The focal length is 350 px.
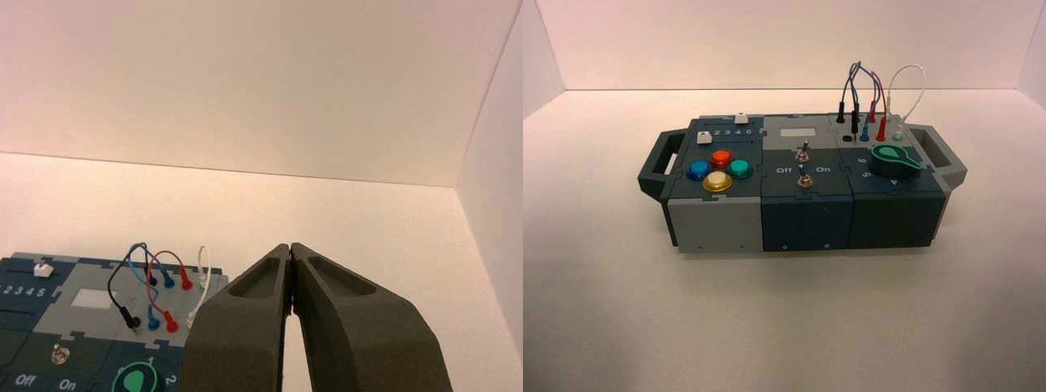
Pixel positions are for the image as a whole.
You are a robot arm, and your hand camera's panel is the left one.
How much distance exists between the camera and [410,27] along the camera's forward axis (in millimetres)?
538

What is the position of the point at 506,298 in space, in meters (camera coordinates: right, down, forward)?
(0.355, 0.149, 0.489)

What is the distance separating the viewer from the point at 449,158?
2.186 ft

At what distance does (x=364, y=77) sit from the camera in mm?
598

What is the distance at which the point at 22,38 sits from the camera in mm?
664

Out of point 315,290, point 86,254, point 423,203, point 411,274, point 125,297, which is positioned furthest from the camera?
point 423,203

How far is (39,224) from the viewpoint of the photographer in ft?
2.193

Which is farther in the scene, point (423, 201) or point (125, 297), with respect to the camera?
point (423, 201)

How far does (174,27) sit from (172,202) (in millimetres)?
323

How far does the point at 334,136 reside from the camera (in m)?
0.678

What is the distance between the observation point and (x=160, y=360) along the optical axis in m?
0.372

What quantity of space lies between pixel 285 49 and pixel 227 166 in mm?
283

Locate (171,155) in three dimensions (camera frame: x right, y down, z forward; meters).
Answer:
(-0.199, -0.090, 0.777)

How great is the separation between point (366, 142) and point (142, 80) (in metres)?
0.453

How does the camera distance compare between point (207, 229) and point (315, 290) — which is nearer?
point (315, 290)

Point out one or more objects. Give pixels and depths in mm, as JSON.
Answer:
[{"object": "top slider", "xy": [42, 268], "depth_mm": 455}]

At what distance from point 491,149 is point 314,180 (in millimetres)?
330

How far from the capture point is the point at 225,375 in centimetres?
6.9
